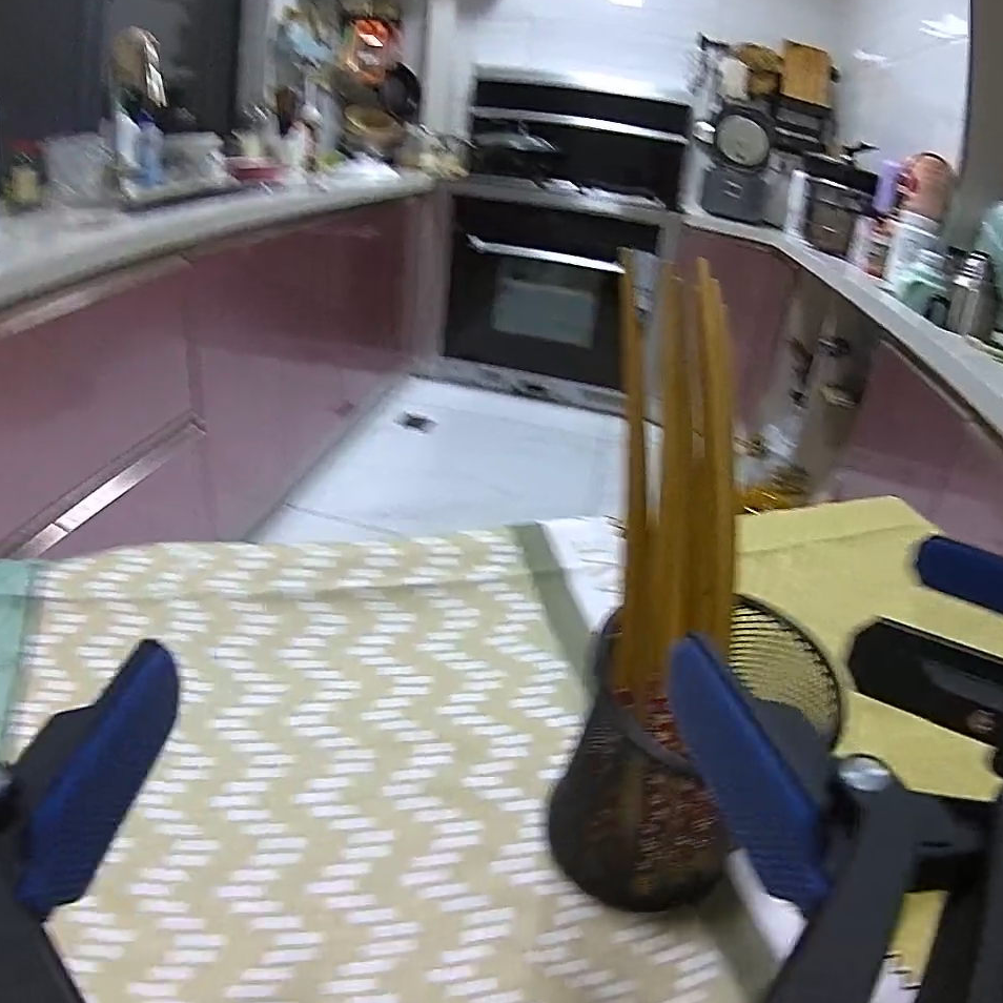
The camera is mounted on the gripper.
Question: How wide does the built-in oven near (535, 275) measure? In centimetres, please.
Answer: 63

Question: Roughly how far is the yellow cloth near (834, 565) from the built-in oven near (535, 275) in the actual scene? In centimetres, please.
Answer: 201

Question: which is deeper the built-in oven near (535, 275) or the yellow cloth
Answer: built-in oven

